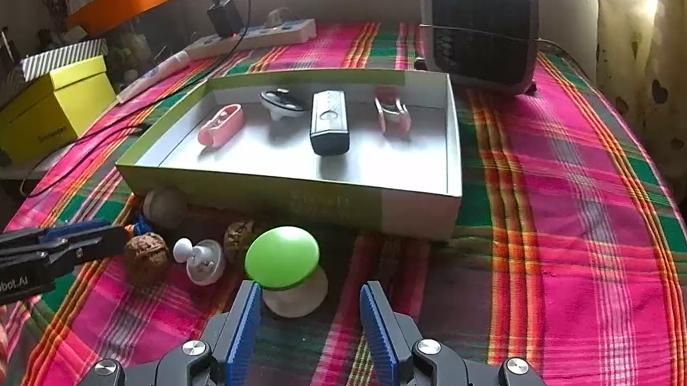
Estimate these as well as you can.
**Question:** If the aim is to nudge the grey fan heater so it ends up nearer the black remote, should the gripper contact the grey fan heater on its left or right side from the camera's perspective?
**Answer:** Right.

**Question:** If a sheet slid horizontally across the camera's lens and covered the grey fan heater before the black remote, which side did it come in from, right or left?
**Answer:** Right.

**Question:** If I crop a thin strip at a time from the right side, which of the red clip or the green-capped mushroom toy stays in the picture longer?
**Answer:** The green-capped mushroom toy.

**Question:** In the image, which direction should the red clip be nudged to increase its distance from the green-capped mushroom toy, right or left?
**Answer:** Right.

